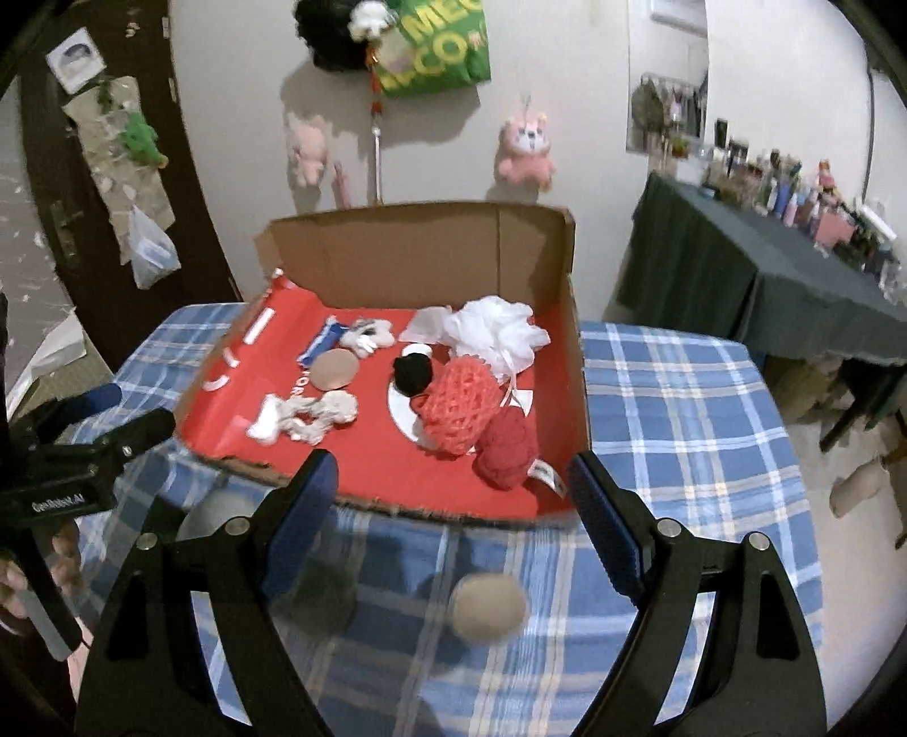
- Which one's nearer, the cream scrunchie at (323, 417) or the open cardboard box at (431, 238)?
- The cream scrunchie is nearer the lens.
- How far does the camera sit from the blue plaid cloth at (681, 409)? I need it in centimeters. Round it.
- Roughly 30 centimeters.
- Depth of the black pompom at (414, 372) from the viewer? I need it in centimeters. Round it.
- About 32 centimeters.
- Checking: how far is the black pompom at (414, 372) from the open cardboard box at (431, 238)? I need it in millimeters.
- I get 153 millimeters.
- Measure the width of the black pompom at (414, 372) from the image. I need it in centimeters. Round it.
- About 4 centimeters.
